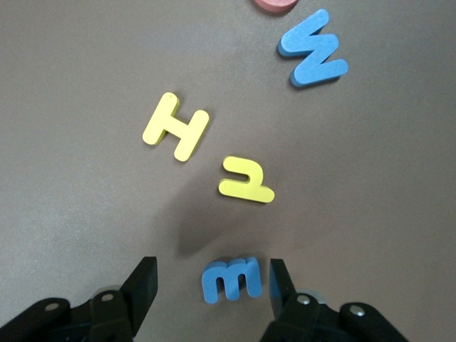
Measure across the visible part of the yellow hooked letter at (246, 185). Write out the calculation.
Actual span ≈ 2.4 cm
Opposite edges: (244, 199), (252, 160)
Span in the image = √((252 − 244)² + (199 − 160)²) = 40 px
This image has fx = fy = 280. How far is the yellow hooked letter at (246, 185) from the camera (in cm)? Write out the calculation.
Distance from the camera = focal length × actual span ÷ span in the image = 280 × 2.4 ÷ 40 = 16.8 cm
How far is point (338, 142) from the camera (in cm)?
17.1
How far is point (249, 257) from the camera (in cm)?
17.7
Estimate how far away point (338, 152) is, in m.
0.171
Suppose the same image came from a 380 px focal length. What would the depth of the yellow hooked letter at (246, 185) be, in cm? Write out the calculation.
Distance from the camera = focal length × actual span ÷ span in the image = 380 × 2.4 ÷ 40 = 22.8 cm
